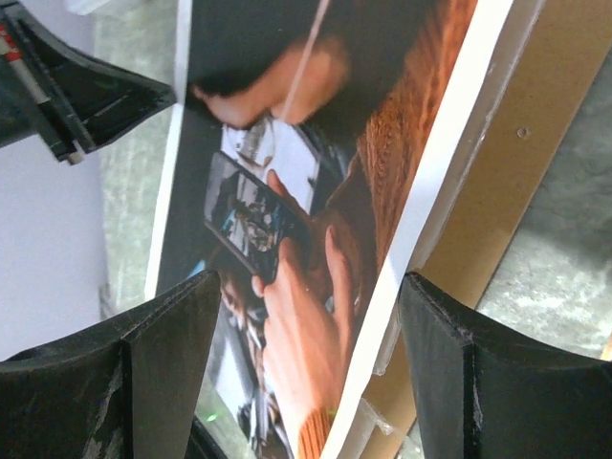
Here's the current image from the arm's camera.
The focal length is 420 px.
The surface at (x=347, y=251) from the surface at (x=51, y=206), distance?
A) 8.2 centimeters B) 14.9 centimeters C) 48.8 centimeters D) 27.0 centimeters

C

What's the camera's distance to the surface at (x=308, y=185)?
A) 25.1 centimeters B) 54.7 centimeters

A

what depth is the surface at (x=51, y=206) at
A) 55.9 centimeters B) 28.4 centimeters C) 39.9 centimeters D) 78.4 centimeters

A

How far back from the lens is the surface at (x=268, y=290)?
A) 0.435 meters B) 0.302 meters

B

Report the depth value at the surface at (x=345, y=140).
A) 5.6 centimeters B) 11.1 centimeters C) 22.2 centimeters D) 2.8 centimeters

C

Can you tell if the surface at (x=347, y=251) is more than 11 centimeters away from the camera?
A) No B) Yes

B

